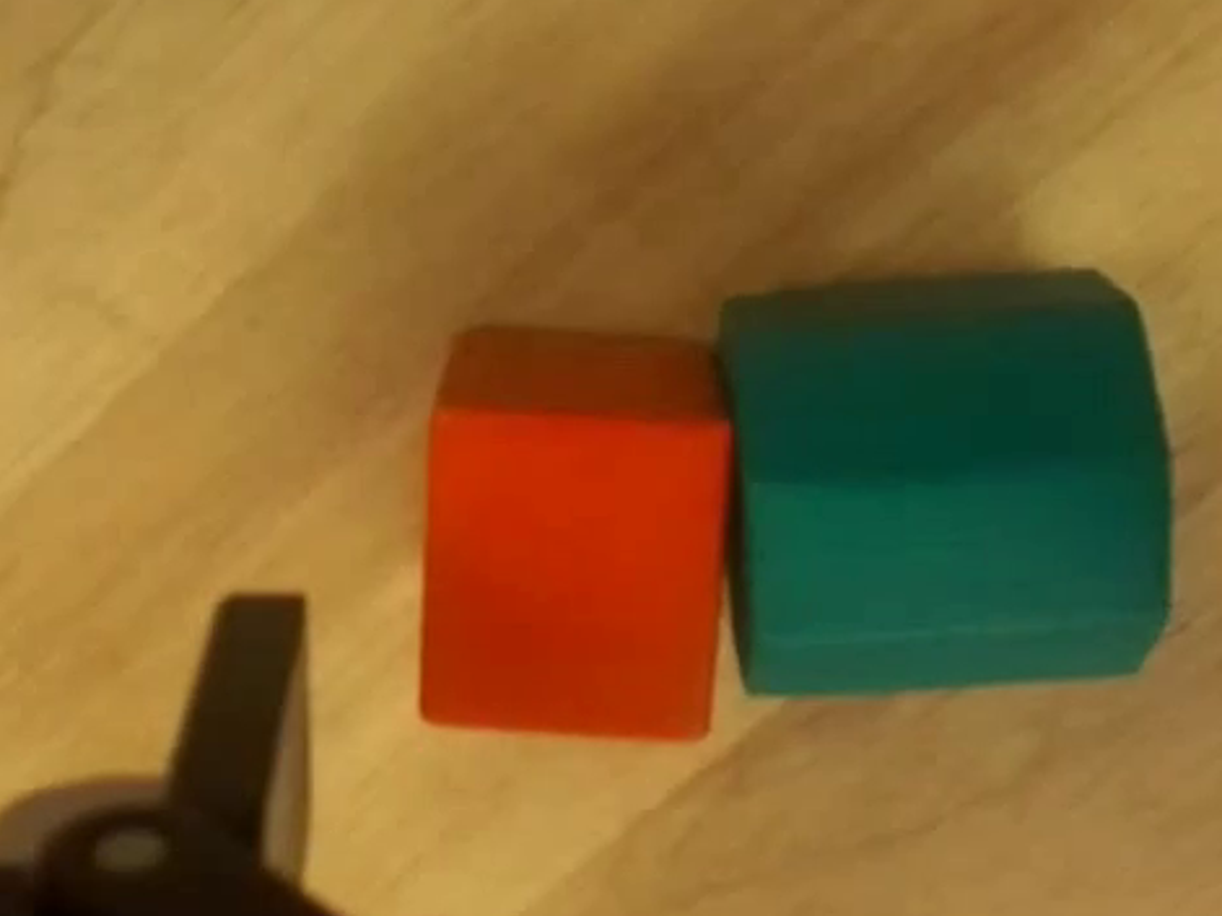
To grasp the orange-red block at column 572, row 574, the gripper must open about 1.1 inches.
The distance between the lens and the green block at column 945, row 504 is 6.7 inches.
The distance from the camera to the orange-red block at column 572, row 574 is 6.9 inches.
